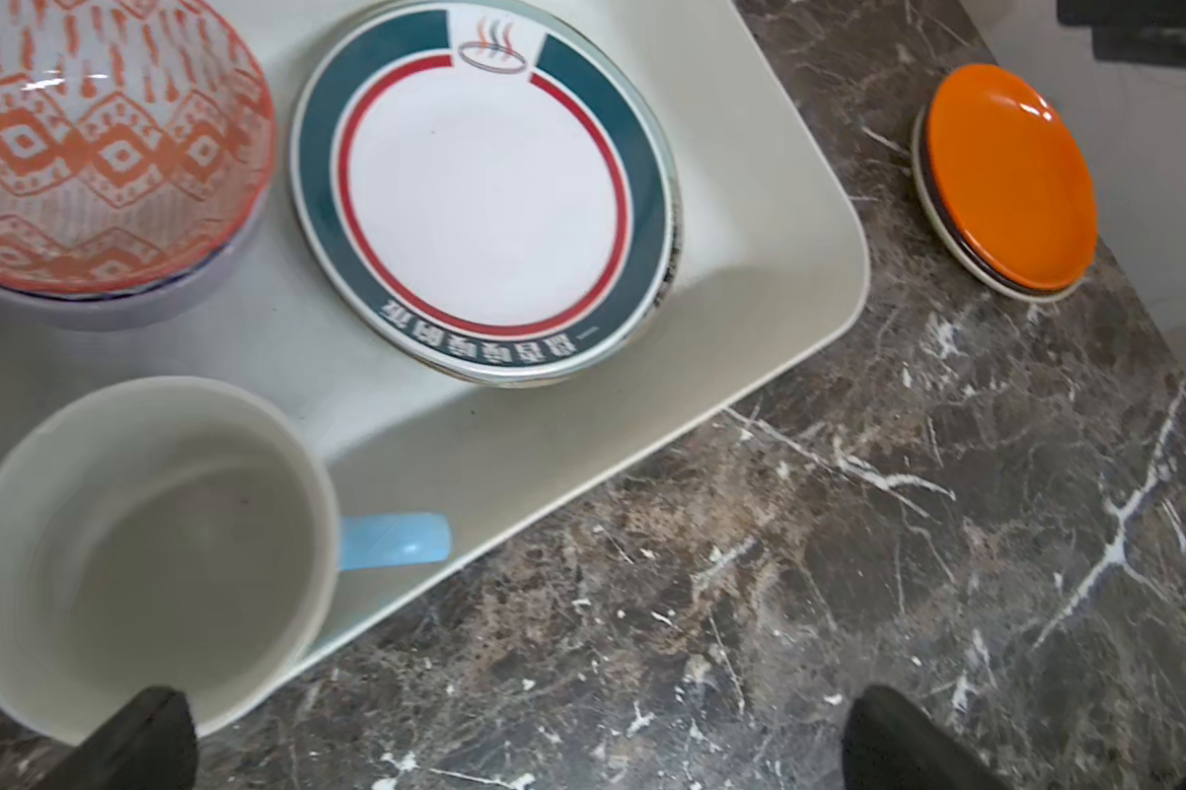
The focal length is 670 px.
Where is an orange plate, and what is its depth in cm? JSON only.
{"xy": [1008, 174], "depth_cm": 45.3}
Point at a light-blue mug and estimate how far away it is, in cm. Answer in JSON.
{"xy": [151, 548], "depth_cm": 25.4}
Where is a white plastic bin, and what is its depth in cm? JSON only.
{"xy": [755, 66], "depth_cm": 32.8}
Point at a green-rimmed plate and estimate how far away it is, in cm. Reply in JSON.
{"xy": [484, 191], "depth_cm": 32.1}
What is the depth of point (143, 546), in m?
0.25
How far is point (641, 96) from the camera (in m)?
0.36
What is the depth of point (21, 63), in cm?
23.6
